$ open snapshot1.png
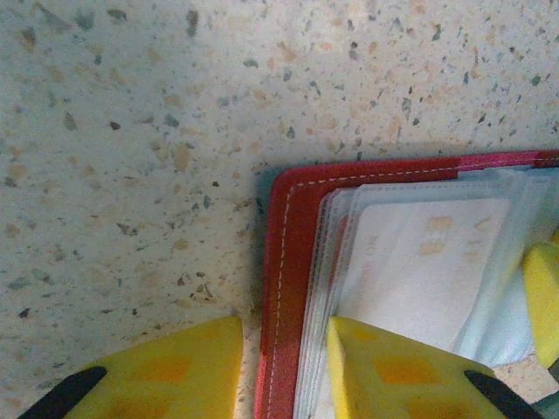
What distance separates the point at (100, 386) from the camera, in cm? The depth is 5.7 cm.
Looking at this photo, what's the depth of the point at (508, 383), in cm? Around 19.3 cm.
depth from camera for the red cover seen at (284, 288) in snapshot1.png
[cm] Around 9.0 cm.
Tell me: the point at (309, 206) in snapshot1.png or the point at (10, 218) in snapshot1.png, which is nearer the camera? Looks like the point at (10, 218) in snapshot1.png.
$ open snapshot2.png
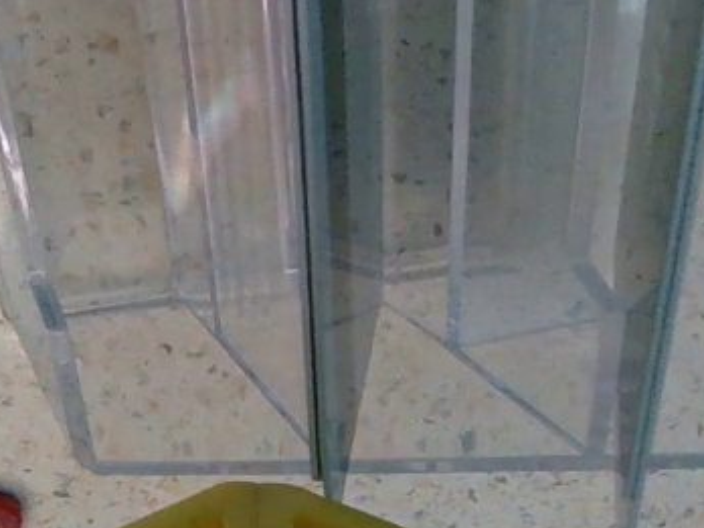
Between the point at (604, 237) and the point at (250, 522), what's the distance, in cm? approx 10.3 cm
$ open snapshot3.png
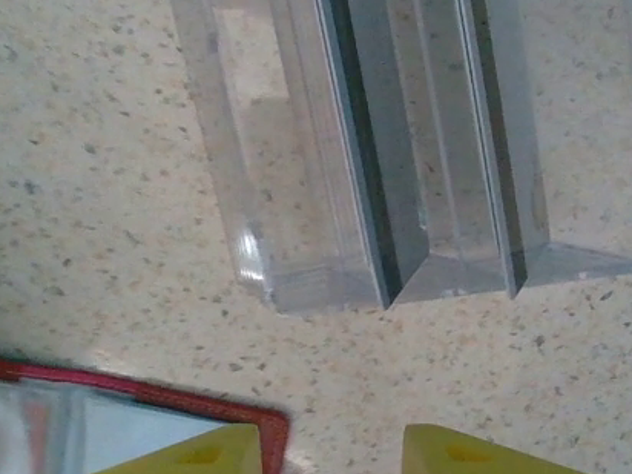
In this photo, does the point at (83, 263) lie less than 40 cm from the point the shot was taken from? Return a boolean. True
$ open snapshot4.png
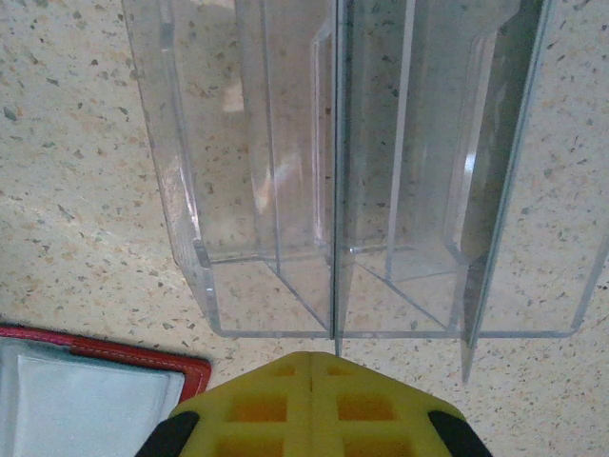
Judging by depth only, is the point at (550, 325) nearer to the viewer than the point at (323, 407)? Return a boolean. False
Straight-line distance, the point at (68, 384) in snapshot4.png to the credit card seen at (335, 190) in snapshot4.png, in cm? Looks like 13.3 cm.
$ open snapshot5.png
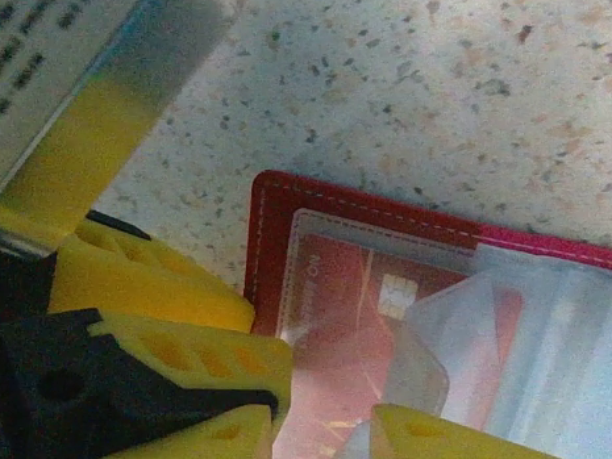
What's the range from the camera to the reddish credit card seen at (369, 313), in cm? 13.1 cm.
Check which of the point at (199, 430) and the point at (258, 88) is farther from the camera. The point at (258, 88) is deeper.
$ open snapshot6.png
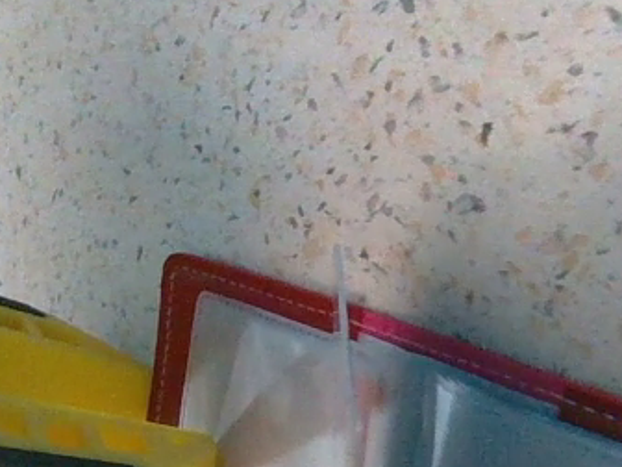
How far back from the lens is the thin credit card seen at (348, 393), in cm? The depth is 13.6 cm.
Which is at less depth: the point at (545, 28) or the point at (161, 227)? The point at (545, 28) is nearer the lens.
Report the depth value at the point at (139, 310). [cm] 19.1 cm.
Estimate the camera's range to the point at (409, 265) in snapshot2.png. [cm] Depth: 15.3 cm.
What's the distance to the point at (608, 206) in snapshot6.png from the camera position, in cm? Approximately 10.6 cm.
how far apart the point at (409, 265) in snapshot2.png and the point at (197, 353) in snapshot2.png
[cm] 4.4 cm
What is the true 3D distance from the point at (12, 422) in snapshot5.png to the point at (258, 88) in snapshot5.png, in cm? They're about 9.2 cm apart.
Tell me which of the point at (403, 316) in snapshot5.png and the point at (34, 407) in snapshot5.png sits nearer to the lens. The point at (34, 407) in snapshot5.png is in front.
